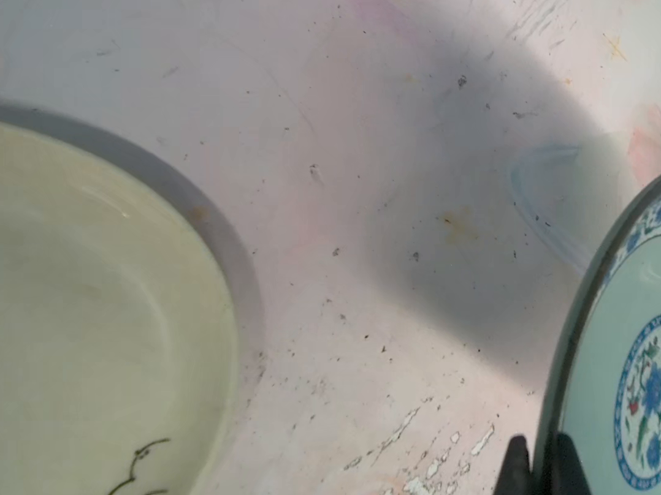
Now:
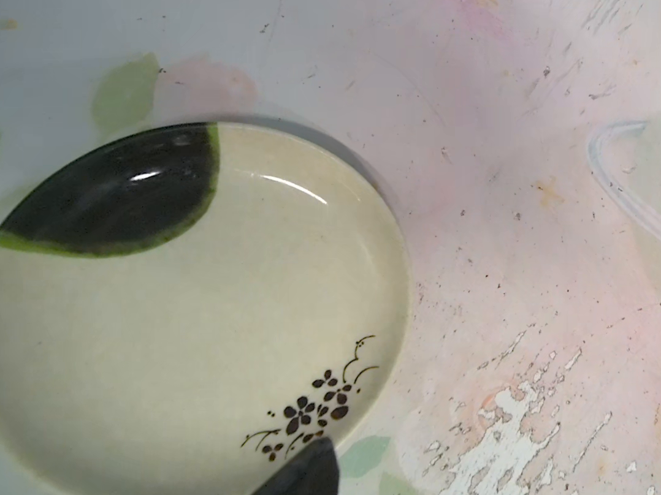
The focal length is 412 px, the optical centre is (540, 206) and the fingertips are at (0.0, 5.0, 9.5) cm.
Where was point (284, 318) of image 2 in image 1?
out of view
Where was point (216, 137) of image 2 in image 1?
out of view
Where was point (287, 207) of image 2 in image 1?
[25, 244]
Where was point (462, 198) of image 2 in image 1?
[337, 232]
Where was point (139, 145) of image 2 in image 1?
out of view
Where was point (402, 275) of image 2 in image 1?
[222, 347]
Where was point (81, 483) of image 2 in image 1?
out of view
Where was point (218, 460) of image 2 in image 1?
out of view
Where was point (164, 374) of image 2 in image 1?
out of view
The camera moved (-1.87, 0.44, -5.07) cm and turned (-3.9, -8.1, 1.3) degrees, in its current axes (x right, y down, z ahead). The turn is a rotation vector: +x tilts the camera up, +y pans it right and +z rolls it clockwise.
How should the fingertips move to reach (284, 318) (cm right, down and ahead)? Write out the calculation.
Same point in image 1: out of view, so can't triangulate
Depth by eye: about 19.8 cm
Right of the camera: about -12.3 cm
Down from the camera: about 5.0 cm
From the fingertips = (right, down, depth) - fingertips = (-12.3, 5.0, 19.8) - (0.0, 5.0, 9.5) = (-12.3, 0.0, 10.3) cm
Between the fingers? no
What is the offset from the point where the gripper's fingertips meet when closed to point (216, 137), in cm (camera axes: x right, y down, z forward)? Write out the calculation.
Same point in image 1: out of view, so can't triangulate
Depth by eye: about 19.2 cm
Right of the camera = (x - centre x) * depth / focal length = (216 - 540) * 19.2 / 412 = -15.1 cm
Down from the camera = (y - centre y) * depth / focal length = (137 - 206) * 19.2 / 412 = -3.2 cm
From the fingertips = (right, down, depth) - fingertips = (-15.1, -3.2, 19.2) - (0.0, 5.0, 9.5) = (-15.1, -8.2, 9.7) cm
Between the fingers? no
